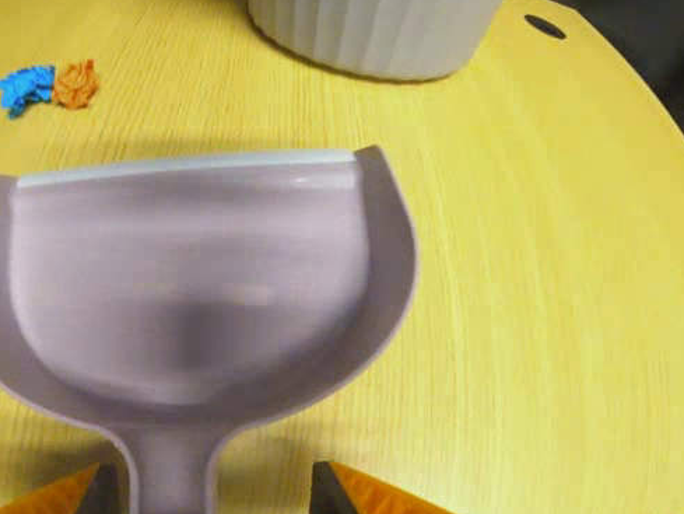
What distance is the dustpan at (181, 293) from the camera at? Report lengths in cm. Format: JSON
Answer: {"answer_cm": 19.9}
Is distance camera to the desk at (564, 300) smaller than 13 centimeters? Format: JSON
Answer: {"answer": false}
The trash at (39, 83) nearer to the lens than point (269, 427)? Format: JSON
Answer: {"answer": false}
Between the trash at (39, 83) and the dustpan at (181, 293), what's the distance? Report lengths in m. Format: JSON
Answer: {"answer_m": 0.209}
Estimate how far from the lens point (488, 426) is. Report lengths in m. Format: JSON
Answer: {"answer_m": 0.204}
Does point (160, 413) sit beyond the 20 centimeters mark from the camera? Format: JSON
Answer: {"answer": false}
